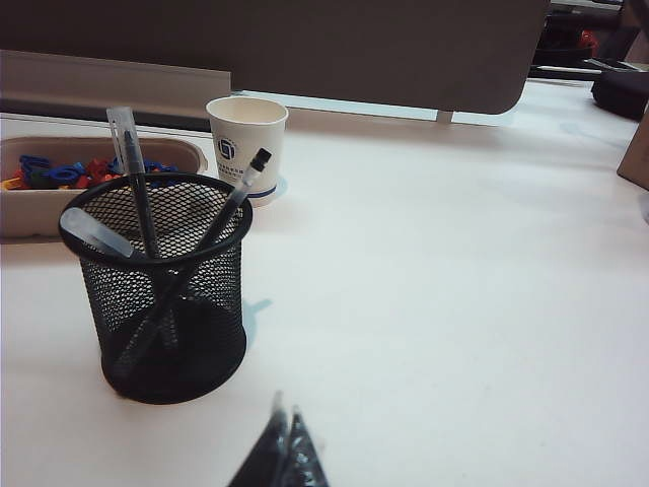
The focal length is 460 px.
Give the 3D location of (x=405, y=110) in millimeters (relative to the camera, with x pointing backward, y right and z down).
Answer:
(-739, 119, -211)

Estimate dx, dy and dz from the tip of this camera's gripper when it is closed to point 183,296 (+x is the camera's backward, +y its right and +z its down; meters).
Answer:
(-0.124, -0.061, -0.011)

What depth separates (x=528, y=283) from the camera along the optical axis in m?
0.377

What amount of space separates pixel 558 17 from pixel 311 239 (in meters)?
0.969

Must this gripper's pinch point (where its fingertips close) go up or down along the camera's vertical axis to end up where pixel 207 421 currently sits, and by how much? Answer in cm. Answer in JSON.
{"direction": "down", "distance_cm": 5.8}

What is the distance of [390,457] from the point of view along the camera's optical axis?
0.780ft

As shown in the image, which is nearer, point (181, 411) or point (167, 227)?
point (181, 411)

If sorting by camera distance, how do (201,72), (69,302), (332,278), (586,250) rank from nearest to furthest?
(69,302) → (332,278) → (586,250) → (201,72)

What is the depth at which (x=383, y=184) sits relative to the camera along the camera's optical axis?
0.510 meters

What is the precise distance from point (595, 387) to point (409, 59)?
1.658 feet

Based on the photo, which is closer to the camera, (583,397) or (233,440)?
(233,440)

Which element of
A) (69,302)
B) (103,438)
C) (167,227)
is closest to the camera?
(103,438)

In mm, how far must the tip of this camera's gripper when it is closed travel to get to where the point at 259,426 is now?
164

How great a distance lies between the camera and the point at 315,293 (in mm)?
342

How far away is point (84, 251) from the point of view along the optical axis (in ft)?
0.634

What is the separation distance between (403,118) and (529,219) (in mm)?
309

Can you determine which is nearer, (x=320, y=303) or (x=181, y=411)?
(x=181, y=411)

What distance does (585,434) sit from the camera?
260 millimetres

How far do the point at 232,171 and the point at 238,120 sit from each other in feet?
0.194

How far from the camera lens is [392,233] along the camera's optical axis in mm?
424

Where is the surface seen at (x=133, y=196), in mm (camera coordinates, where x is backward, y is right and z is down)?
(-251, -107, -25)

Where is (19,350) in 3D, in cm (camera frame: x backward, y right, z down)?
(-27.3, -18.3, 6.4)

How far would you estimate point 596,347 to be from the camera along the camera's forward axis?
32.1cm

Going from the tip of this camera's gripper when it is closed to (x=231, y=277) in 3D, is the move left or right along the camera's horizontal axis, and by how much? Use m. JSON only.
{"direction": "left", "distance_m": 0.042}

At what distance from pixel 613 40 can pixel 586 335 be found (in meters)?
1.187

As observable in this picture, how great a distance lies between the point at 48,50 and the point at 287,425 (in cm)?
75.5

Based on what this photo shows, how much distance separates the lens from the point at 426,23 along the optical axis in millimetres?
625
